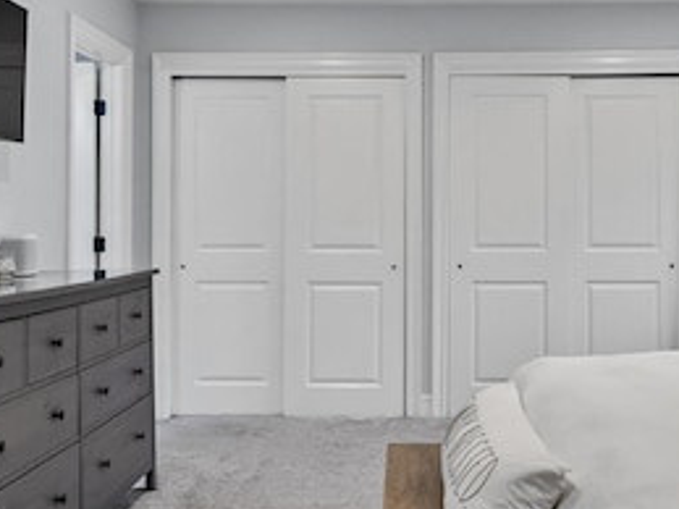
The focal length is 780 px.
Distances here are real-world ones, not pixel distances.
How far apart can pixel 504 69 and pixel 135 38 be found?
2.18 metres

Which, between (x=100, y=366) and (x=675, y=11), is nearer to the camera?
(x=100, y=366)

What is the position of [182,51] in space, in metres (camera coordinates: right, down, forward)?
(-0.91, -1.21, 4.71)

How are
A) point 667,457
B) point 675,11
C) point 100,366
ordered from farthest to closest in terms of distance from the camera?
point 675,11 → point 100,366 → point 667,457

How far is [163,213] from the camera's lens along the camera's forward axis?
15.6 feet

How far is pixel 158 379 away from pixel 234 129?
1.54 m

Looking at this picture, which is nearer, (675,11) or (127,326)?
(127,326)

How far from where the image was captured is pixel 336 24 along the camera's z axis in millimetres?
4603

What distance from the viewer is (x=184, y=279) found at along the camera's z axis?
4.82 m

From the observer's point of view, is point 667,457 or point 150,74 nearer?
point 667,457

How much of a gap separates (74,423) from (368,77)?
268 cm

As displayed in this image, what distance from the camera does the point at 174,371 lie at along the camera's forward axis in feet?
15.9

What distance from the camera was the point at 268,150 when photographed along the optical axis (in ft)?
15.5

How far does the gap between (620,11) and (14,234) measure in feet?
11.3

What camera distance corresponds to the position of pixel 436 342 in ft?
15.1

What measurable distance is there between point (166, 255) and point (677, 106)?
3162mm

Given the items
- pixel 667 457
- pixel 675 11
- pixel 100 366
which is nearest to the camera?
pixel 667 457

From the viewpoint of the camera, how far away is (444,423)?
4552mm

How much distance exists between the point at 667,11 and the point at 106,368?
3615mm

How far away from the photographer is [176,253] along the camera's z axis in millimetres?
4810

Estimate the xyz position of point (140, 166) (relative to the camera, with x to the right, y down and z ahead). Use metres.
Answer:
(-1.15, -0.53, 4.75)

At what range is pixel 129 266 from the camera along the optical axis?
4.68 metres

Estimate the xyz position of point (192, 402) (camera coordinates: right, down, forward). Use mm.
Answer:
(-853, 873, 4863)
